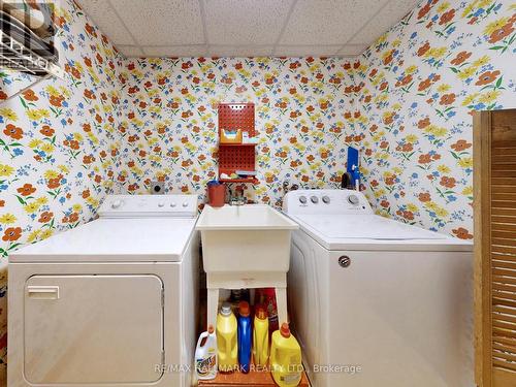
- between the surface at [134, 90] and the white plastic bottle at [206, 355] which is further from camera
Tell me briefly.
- I'd go with the surface at [134, 90].
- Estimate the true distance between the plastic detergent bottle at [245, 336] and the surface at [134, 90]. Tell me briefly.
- Best guess: 164.1 cm.
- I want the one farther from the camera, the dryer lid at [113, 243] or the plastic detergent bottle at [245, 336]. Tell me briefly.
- The plastic detergent bottle is more distant.
